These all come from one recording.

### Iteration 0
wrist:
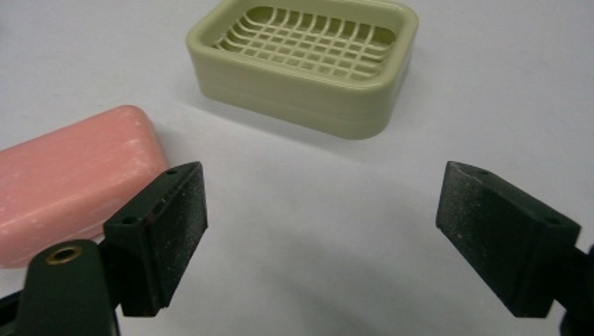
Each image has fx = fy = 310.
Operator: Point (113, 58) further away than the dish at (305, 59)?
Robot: Yes.

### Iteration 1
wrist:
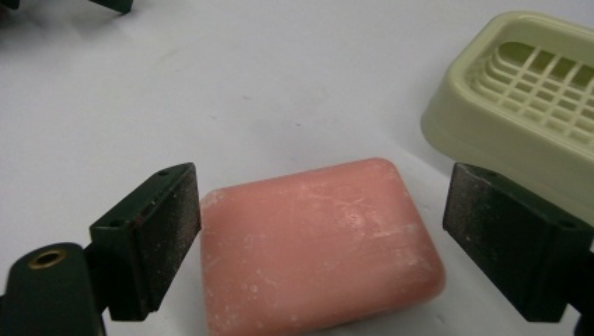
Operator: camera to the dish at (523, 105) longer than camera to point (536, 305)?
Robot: Yes.
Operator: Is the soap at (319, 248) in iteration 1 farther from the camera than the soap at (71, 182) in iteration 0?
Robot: No.
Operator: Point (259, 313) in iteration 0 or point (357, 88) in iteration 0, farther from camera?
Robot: Point (357, 88) in iteration 0.
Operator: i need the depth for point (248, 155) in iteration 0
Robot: 16.3 cm.
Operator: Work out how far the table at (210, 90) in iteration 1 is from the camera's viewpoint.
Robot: 18.3 cm.
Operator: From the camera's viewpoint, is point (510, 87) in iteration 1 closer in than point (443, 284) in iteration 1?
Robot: No.
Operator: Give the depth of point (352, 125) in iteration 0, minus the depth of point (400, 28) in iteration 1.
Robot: -5.2 cm.
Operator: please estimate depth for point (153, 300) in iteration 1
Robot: 6.8 cm.
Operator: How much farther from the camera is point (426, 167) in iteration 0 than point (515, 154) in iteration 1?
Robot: 2.7 cm.
